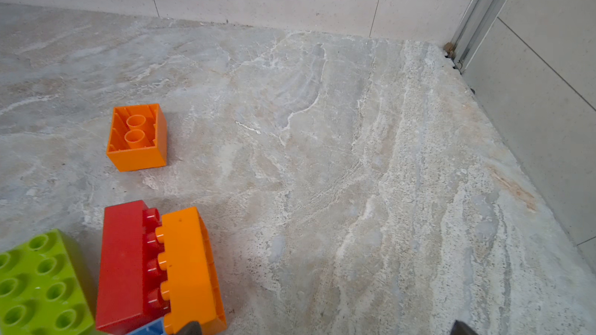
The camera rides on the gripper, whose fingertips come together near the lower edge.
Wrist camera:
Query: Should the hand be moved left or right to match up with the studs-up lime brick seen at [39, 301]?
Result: My answer: left.
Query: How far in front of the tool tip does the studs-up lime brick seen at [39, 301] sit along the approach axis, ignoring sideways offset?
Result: 0.023 m ahead.
